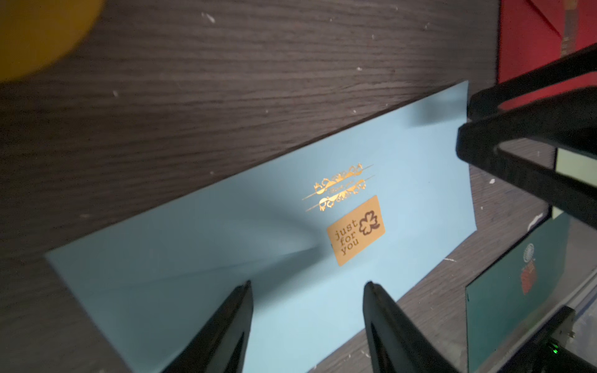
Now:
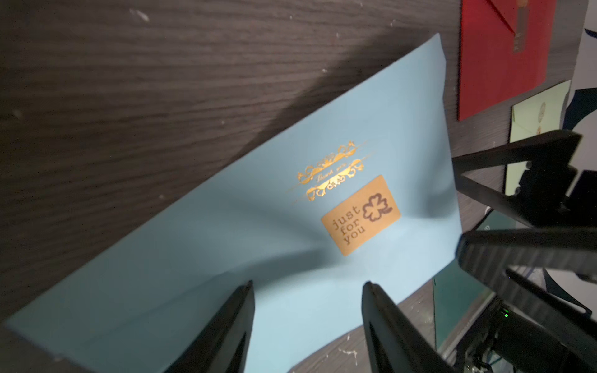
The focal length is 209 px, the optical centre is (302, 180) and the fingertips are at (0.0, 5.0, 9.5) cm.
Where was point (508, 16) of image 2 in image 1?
[553, 19]
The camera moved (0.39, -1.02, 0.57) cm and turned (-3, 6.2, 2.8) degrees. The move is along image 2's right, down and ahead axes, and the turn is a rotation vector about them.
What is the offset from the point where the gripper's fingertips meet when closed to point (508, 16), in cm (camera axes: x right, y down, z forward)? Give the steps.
Same point in image 1: (553, 19)
Lens distortion: small
With the camera's turn undone = (553, 19) rotated by (3, -6.2, -2.8) degrees = (505, 10)
Parallax in y = 10 - 16 = -6 px, too small to triangulate
Depth by eye ≈ 17.4 cm
Right of the camera ≈ 17.2 cm
Down from the camera ≈ -12.9 cm
From the fingertips = (right, down, depth) - fingertips = (17.2, -12.9, 17.4) - (0.0, 5.0, 9.5) = (17.2, -17.9, 7.9) cm
Between the fingers? no
